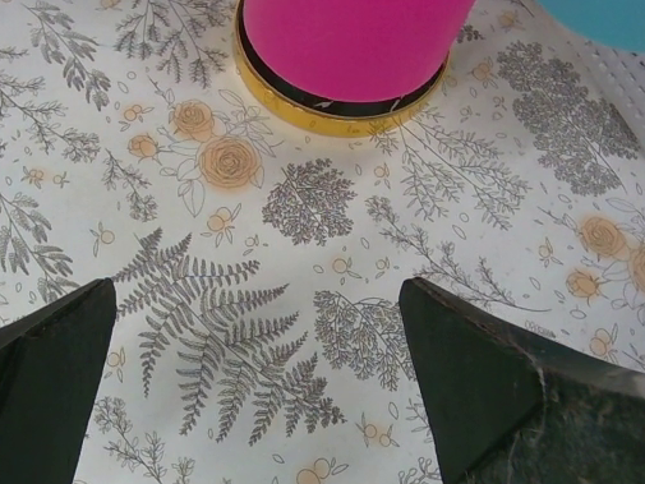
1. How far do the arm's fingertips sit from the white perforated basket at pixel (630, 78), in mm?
About 334mm.
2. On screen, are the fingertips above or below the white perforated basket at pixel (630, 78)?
Below.
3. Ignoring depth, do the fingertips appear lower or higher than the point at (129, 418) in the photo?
Higher.
